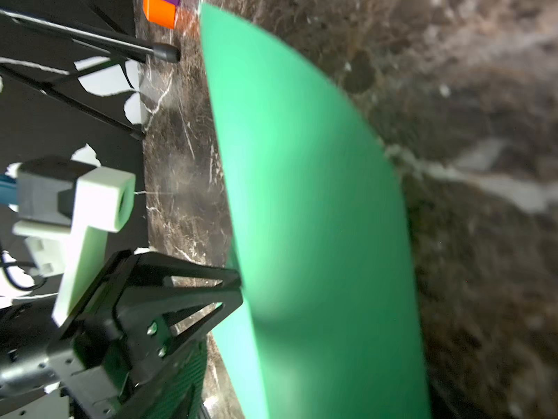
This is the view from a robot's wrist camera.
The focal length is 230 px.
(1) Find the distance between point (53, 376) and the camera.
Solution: 6.0 in.
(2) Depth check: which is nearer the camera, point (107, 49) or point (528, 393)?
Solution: Point (528, 393).
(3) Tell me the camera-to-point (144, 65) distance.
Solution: 18.9 in.
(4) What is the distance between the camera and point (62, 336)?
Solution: 5.4 in.
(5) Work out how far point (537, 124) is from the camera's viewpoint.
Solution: 2.3 in.
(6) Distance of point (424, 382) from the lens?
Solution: 2.6 in.
